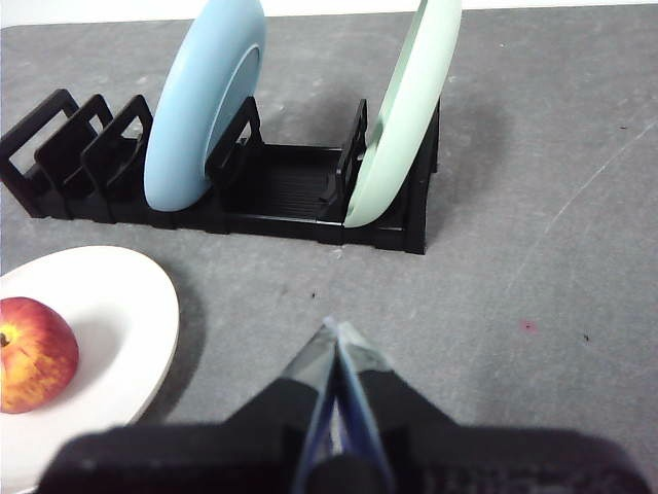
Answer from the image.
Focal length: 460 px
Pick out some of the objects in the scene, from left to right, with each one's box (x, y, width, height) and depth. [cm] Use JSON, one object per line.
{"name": "white plate", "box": [0, 246, 179, 247], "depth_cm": 36.8}
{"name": "red apple", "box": [0, 297, 79, 117], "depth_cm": 29.2}
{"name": "black dish rack", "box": [0, 90, 439, 164], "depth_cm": 41.5}
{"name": "blue plate", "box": [144, 0, 122, 212], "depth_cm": 31.4}
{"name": "light green plate", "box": [344, 0, 118, 227], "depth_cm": 26.4}

